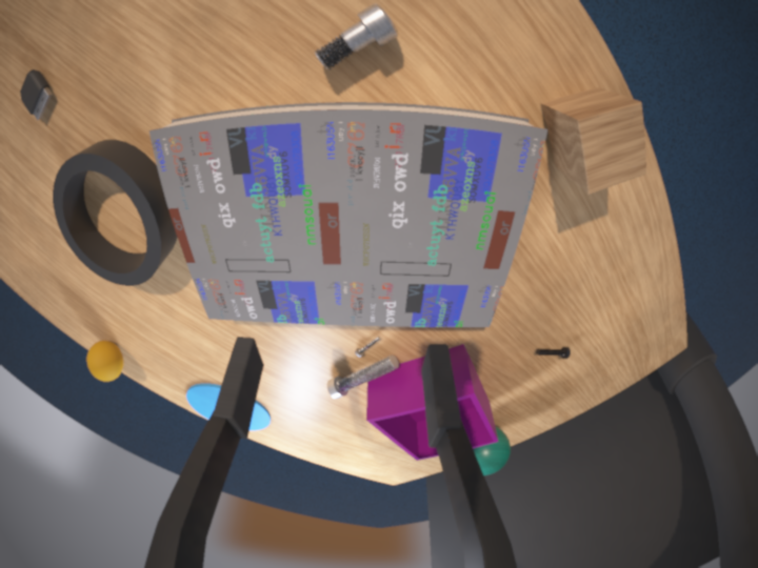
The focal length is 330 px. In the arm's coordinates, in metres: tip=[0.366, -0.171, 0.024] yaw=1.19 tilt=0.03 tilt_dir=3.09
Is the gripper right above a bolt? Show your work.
Bolt: pixel (364, 348)
Going straight down, the gripper lands at: (350, 268)
Offset right in the picture ≈ 0.009 m
Offset up in the picture ≈ -0.091 m
Picture right, in the arm's axes = (cos(yaw), sin(yaw)) = (cos(1.19), sin(1.19)) = (0.372, 0.928)
Picture up, in the arm's axes = (-sin(yaw), cos(yaw)) = (-0.928, 0.372)
Move = offset right · picture right + offset up · picture up = 0.009 · (0.372, 0.928) + (-0.091) · (-0.928, 0.372) = (0.088, -0.026) m
New position = tip + move = (0.366, -0.171) + (0.088, -0.026) = (0.454, -0.197) m
Length of the move = √(0.088² + (-0.026)²) = 0.092 m
Lined up (within 0.02 m)? 0.092 ≥ 0.02, so no
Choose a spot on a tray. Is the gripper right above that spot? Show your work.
Tray: pixel (409, 398)
Going straight down, the gripper lands at: (350, 268)
Offset right in the picture ≈ 0.043 m
Offset up in the picture ≈ -0.112 m
Picture right, in the arm's axes = (cos(yaw), sin(yaw)) = (cos(1.19), sin(1.19)) = (0.372, 0.928)
Picture up, in the arm's axes = (-sin(yaw), cos(yaw)) = (-0.928, 0.372)
Move = offset right · picture right + offset up · picture up = 0.043 · (0.372, 0.928) + (-0.112) · (-0.928, 0.372) = (0.120, -0.002) m
New position = tip + move = (0.366, -0.171) + (0.120, -0.002) = (0.486, -0.173) m
Length of the move = √(0.120² + (-0.002)²) = 0.120 m
Lined up (within 0.02 m)? 0.120 ≥ 0.02, so no
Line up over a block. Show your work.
Block: pixel (597, 138)
Going straight down, the gripper lands at: (350, 268)
Offset right in the picture ≈ 0.107 m
Offset up in the picture ≈ 0.088 m
Picture right, in the arm's axes = (cos(yaw), sin(yaw)) = (cos(1.19), sin(1.19)) = (0.372, 0.928)
Picture up, in the arm's axes = (-sin(yaw), cos(yaw)) = (-0.928, 0.372)
Move = offset right · picture right + offset up · picture up = 0.107 · (0.372, 0.928) + 0.088 · (-0.928, 0.372) = (-0.042, 0.132) m
New position = tip + move = (0.366, -0.171) + (-0.042, 0.132) = (0.324, -0.039) m
Length of the move = √((-0.042)² + 0.132²) = 0.139 m
Lined up before the move (within 0.02 m)? 0.139 ≥ 0.02, so no
